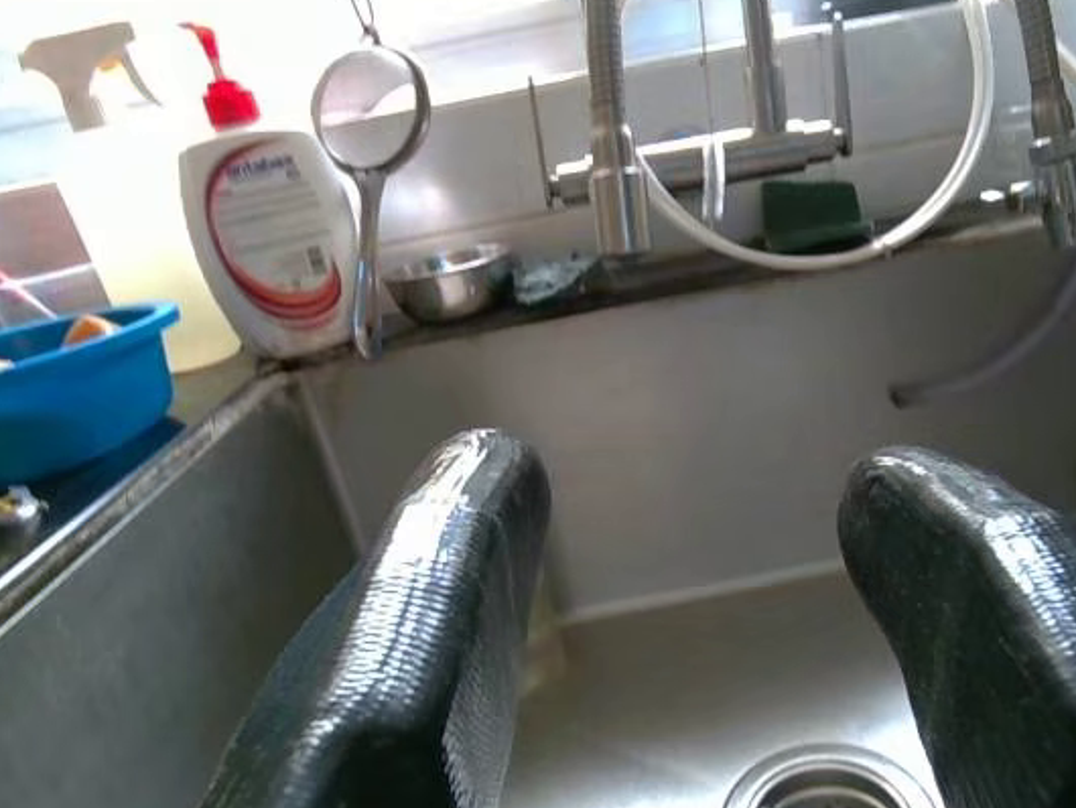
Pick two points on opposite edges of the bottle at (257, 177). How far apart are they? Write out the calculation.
Real size ≈ 16.4 cm
Endpoints: (231, 79), (305, 351)
Apparent size = √((305 − 231)² + (351 − 79)²) = 282 px
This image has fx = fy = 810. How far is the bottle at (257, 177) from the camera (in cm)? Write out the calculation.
Depth = focal length × real size ÷ apparent size = 810 × 16.4 ÷ 282 = 47.1 cm
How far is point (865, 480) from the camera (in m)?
0.10
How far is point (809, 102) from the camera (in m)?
0.51
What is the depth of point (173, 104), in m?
0.48
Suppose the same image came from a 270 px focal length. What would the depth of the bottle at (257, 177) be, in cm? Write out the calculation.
Depth = focal length × real size ÷ apparent size = 270 × 16.4 ÷ 282 = 15.7 cm
